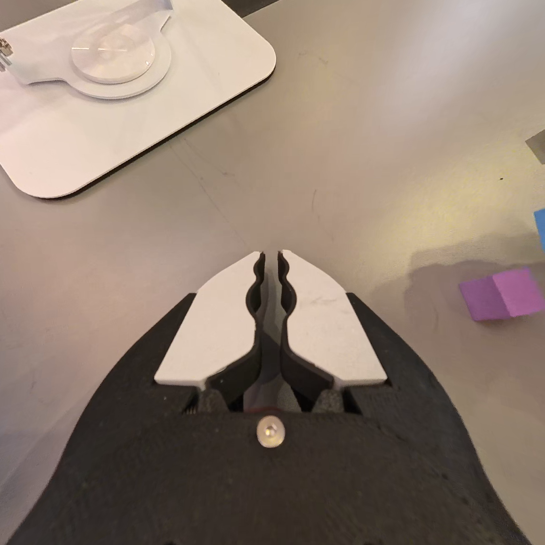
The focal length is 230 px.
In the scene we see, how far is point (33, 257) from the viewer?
5.85 inches

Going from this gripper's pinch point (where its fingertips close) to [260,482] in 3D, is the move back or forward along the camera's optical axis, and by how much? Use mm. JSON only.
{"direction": "back", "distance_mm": 101}

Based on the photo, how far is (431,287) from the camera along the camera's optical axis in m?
0.157

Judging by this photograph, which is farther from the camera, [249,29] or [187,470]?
[249,29]

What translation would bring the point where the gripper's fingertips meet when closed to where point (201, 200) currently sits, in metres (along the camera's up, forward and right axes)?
(0.042, 0.022, -0.051)

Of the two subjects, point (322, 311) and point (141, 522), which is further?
point (322, 311)

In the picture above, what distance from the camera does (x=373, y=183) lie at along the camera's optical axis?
0.577 feet

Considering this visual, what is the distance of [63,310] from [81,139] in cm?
12.4

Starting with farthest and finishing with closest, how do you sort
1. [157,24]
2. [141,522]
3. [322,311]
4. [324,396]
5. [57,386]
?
[157,24]
[57,386]
[322,311]
[324,396]
[141,522]

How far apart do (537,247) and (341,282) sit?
152 mm

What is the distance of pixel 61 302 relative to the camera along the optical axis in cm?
14.2

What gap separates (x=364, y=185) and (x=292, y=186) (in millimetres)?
56

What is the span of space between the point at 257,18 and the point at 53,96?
7.45 inches

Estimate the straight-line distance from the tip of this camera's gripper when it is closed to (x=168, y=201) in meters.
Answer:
0.087

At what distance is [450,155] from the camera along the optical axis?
0.186 m

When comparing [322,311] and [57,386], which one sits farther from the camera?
[57,386]

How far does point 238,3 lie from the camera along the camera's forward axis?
0.218m

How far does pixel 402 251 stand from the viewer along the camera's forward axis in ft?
0.534

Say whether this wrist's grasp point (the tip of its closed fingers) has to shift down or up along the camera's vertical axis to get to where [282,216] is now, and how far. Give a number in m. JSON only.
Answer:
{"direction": "up", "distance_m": 0.030}

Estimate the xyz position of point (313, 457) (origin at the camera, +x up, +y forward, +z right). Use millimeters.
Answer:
(-37, 45, 8)

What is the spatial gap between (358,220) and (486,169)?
0.119 meters

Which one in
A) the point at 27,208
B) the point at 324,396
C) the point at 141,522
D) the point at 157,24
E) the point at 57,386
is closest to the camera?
the point at 141,522

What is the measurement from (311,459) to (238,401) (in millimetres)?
100

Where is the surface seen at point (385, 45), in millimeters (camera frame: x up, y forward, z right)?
(212, 213, 106)

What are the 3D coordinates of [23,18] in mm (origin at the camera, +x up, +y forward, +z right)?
(220, 199, -216)

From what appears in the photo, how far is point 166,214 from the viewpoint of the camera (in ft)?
0.528

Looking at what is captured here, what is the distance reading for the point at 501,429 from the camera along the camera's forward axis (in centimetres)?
13.7
